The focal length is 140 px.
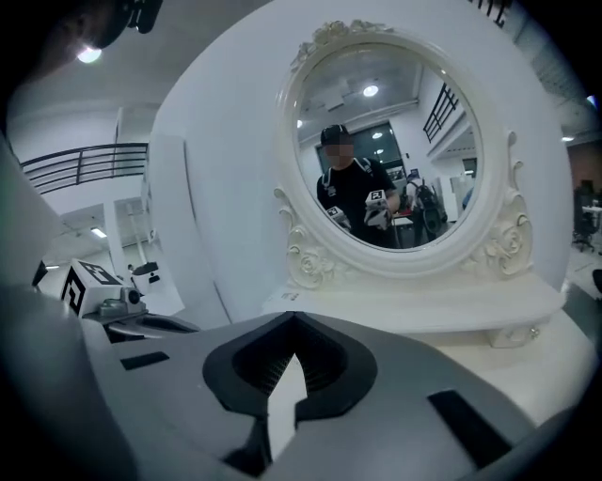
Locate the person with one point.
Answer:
(354, 193)

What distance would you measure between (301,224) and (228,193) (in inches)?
16.34

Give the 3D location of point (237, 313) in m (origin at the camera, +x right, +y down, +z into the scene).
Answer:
(-0.401, 0.462, 0.819)

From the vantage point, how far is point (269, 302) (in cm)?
41.6

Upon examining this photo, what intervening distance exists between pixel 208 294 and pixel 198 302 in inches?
3.32

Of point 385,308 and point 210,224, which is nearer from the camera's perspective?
point 385,308

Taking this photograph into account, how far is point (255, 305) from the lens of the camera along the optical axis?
67.6 cm

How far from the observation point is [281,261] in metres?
0.495

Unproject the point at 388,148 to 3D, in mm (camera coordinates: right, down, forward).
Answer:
(211, -220, 269)

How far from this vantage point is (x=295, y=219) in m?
0.386

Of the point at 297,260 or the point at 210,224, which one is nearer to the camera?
the point at 297,260

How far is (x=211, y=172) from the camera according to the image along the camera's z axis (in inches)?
24.45

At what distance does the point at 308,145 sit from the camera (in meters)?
0.345

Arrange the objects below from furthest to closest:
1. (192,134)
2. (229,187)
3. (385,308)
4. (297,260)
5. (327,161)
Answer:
(192,134)
(229,187)
(297,260)
(327,161)
(385,308)

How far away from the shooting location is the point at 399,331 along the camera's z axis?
20.0 centimetres

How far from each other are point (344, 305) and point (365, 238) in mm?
174

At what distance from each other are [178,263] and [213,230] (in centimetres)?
31.8

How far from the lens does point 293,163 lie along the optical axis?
0.355 metres
